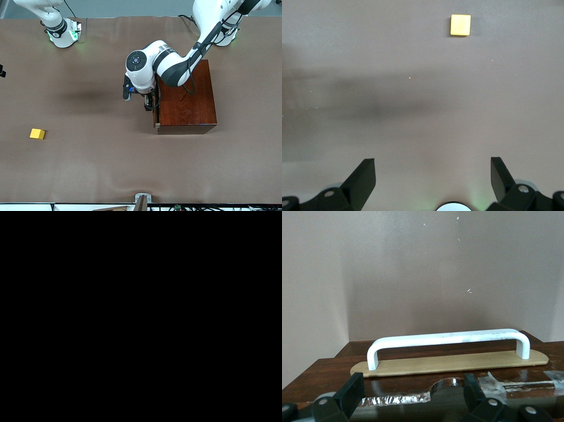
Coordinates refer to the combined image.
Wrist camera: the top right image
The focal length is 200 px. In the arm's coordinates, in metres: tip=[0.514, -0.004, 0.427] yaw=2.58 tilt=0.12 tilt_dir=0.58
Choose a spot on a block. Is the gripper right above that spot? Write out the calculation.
Block: pixel (460, 25)
Going straight down, the gripper lands at: (448, 77)
Gap right in the picture: about 0.035 m
Gap up in the picture: about 0.144 m
Picture right, in the arm's axes = (cos(yaw), sin(yaw)) = (cos(2.58), sin(2.58)) = (-0.846, 0.533)
Picture up, in the arm's axes = (-sin(yaw), cos(yaw)) = (-0.533, -0.846)
Move = gap right * picture right + gap up * picture up = 0.035 * (-0.846, 0.533) + 0.144 * (-0.533, -0.846) = (-0.106, -0.103) m
Target = tip + move = (0.514, -0.004) + (-0.106, -0.103) = (0.408, -0.107) m
Length of the move = sqrt((-0.106)^2 + (-0.103)^2) = 0.148 m
Lined up (within 0.02 m)? 0.148 >= 0.02, so no
